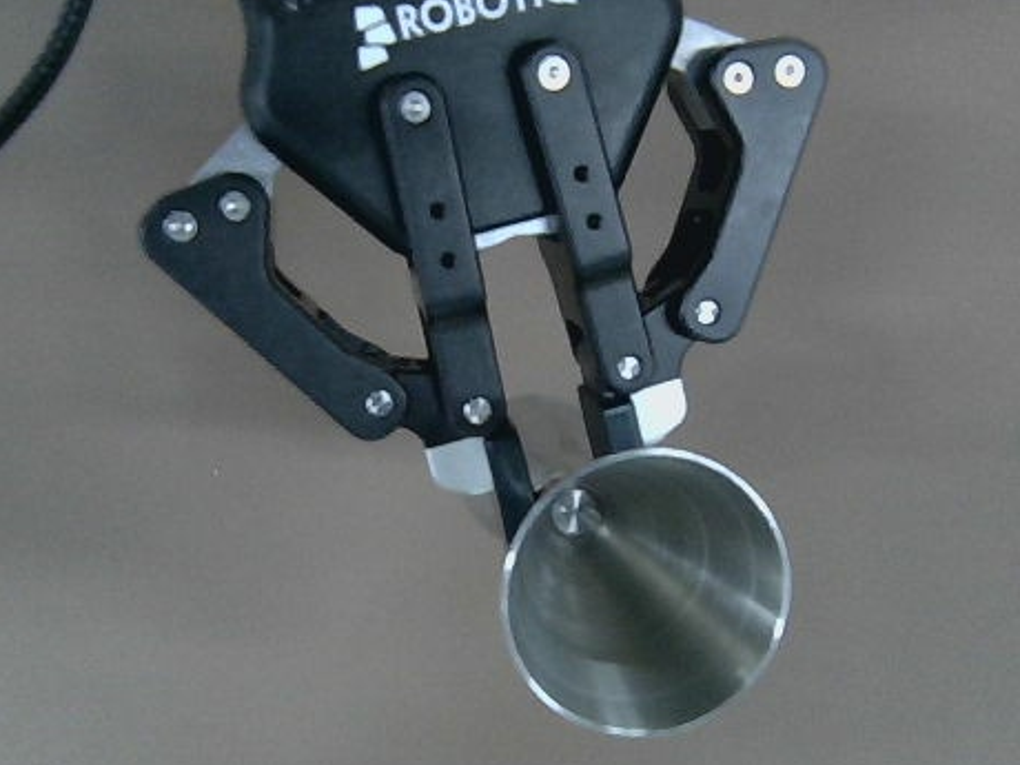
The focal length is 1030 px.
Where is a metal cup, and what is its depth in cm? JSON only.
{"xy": [648, 564], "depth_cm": 20.6}
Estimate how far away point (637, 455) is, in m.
0.166
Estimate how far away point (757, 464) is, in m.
0.369
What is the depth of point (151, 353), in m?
0.381
